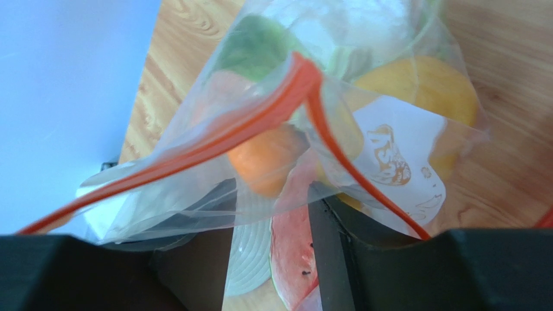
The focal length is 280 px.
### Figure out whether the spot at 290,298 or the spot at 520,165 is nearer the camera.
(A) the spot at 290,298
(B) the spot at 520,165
B

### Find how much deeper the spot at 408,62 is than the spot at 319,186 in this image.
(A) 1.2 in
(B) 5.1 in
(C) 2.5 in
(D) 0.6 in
A

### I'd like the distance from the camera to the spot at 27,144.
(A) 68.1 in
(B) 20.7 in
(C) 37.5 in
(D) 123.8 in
B

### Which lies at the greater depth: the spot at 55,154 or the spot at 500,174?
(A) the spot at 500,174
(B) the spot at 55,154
B

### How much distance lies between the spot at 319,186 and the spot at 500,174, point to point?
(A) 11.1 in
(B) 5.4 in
B

